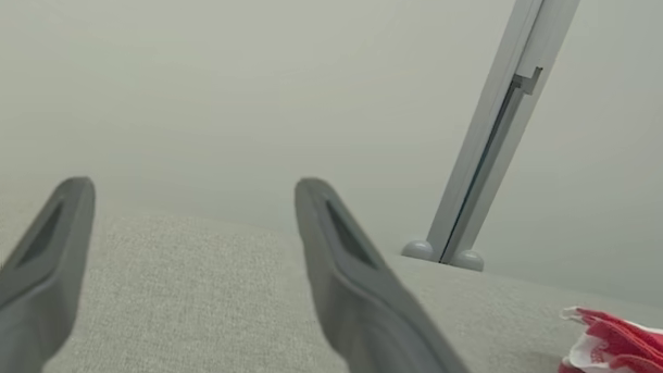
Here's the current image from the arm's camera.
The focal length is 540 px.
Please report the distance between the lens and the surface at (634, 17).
27.6 inches or so.
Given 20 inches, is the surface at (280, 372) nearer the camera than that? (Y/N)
Y
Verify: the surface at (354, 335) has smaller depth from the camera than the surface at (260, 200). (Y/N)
Y
